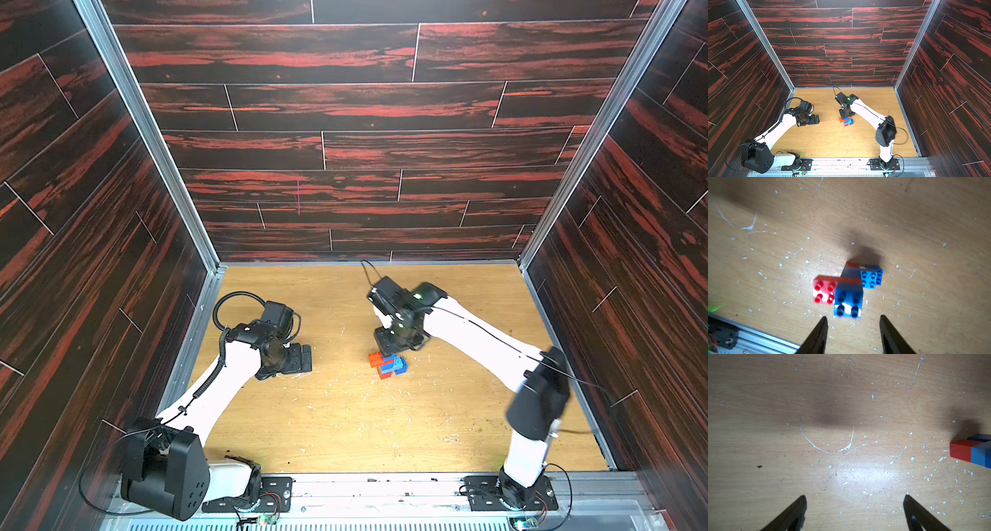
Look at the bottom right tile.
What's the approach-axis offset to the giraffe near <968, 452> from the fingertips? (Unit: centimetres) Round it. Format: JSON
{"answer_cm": 11}
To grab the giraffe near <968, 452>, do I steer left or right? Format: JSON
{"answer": "right"}
